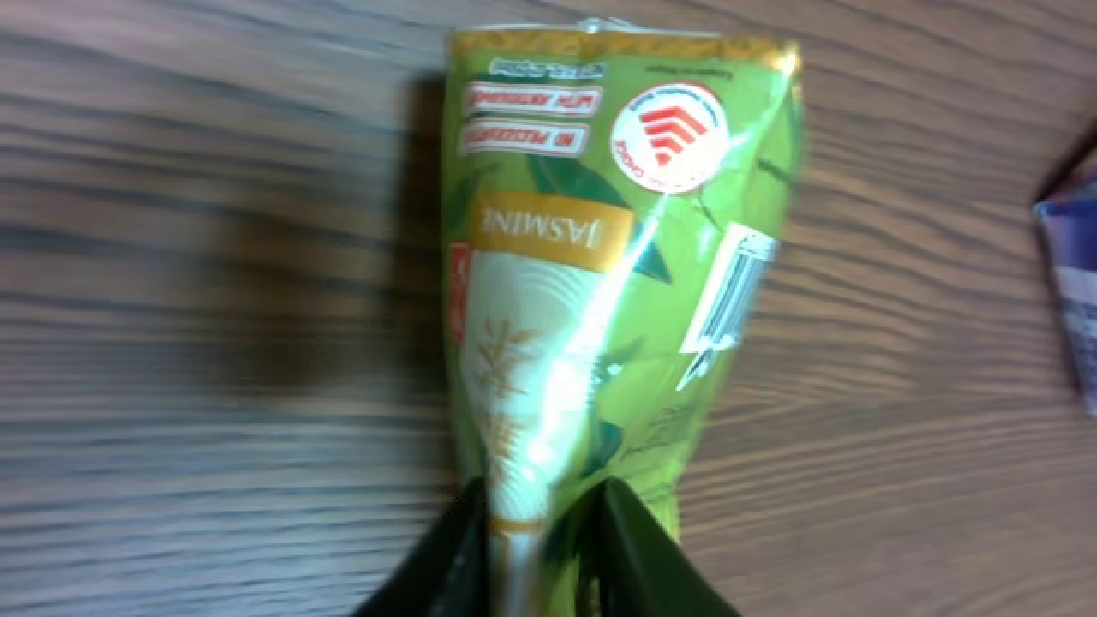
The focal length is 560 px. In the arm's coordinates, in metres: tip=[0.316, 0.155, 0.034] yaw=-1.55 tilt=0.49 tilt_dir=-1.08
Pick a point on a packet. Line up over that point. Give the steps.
Packet: pixel (623, 137)
Going straight down, the gripper lands at: (542, 510)
Error right in the image ≈ 0.006 m
Error up in the image ≈ 0.061 m
Image right, in the arm's axes = (cos(yaw), sin(yaw)) = (cos(-1.55), sin(-1.55)) = (0.021, -1.000)
Image up, in the arm's axes = (-sin(yaw), cos(yaw)) = (1.000, 0.021)
Move = error right × image right + error up × image up = 0.006 × (0.021, -1.000) + 0.061 × (1.000, 0.021) = (0.061, -0.005) m
New position = tip + move = (0.316, 0.155) + (0.061, -0.005) = (0.377, 0.150) m
Length of the move = √(0.061² + (-0.005)²) = 0.061 m
Lined up already (within 0.02 m)? 0.061 ≥ 0.02, so no
